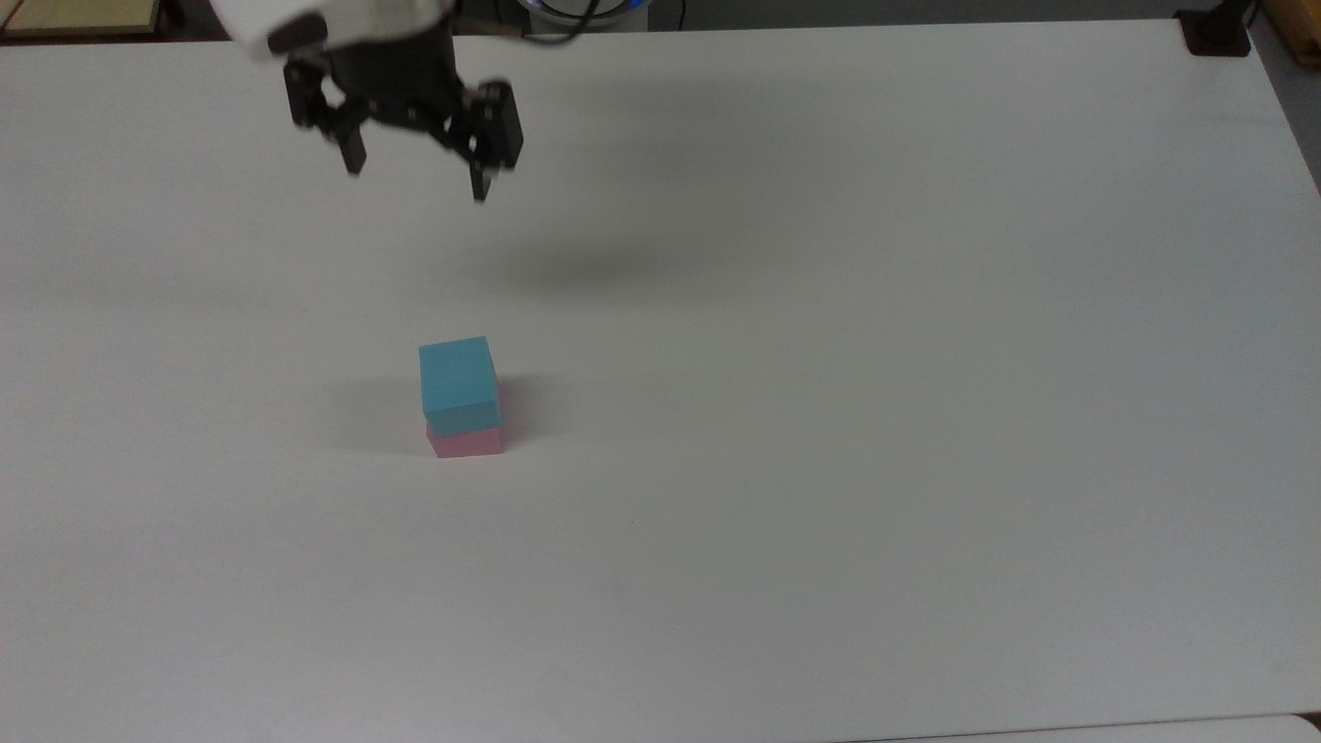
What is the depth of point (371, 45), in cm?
51.3
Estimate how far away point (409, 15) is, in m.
0.497
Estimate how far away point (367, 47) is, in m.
0.516
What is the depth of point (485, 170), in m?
0.637
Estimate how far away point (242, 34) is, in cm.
46.4
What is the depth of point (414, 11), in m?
0.497
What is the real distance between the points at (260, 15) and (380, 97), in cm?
9.3
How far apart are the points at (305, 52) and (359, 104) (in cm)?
4.7
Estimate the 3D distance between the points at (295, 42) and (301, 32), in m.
0.007
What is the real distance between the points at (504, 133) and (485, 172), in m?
0.050
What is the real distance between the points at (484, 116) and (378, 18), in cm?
10.4
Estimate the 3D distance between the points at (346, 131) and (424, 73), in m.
0.108
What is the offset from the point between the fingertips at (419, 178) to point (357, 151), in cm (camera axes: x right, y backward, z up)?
-4.1, 1.3, 1.6
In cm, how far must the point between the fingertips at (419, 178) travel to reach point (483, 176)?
5.8
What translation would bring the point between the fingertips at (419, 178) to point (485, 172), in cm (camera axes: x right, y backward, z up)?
5.4, 3.1, -0.3
